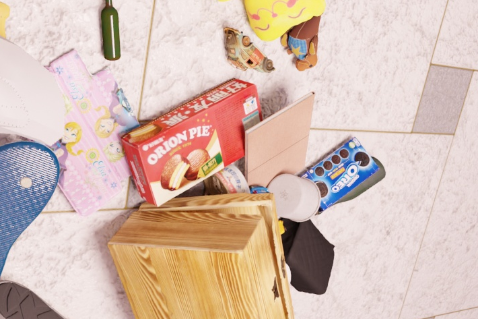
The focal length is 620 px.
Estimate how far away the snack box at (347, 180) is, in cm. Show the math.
Opposite edges: (317, 213), (383, 166)
Physical span ≈ 15.9 cm
Apparent span = √((383 - 317)² + (213 - 166)²) = 81 px
Distance = focal length · physical span / apparent span = 620 · 15.9 / 81 = 121.7 cm
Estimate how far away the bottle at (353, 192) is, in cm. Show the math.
Opposite edges: (319, 213), (377, 158)
Physical span ≈ 16.1 cm
Apparent span = √((377 - 319)² + (213 - 158)²) = 80 px
Distance = focal length · physical span / apparent span = 620 · 16.1 / 80 = 124.8 cm
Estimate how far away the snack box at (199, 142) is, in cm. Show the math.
Opposite edges: (131, 175), (260, 107)
Physical span ≈ 23.6 cm
Apparent span = √((260 - 131)² + (175 - 107)²) = 146 px
Distance = focal length · physical span / apparent span = 620 · 23.6 / 146 = 100.2 cm
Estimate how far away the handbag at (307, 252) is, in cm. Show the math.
Opposite edges: (309, 219), (309, 293)
Physical span ≈ 14.7 cm
Apparent span = 293 - 219 = 74 px
Distance = focal length · physical span / apparent span = 620 · 14.7 / 74 = 123.2 cm
